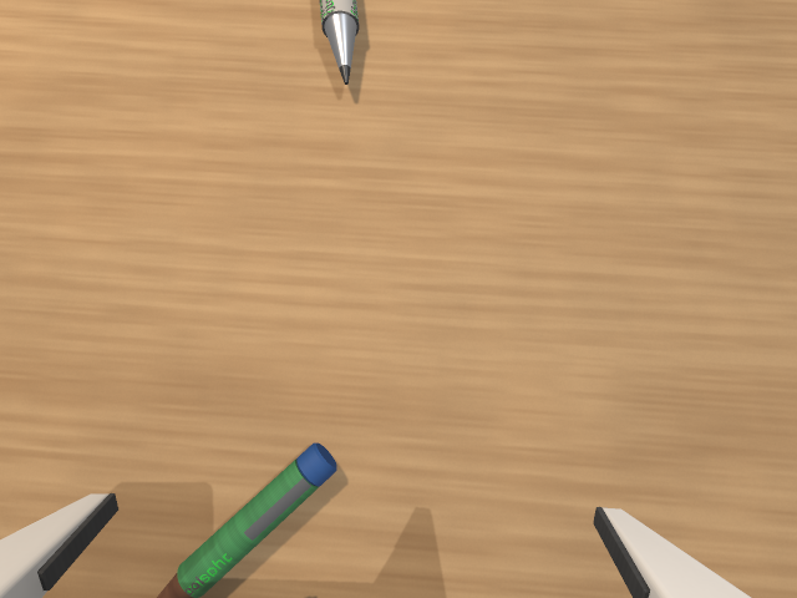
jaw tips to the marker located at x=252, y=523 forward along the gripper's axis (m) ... 0.045
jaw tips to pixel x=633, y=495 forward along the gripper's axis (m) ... 0.061
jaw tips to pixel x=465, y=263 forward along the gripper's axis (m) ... 0.106
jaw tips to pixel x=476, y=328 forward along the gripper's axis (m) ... 0.092
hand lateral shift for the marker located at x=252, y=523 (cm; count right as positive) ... -4.5
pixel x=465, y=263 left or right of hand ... right
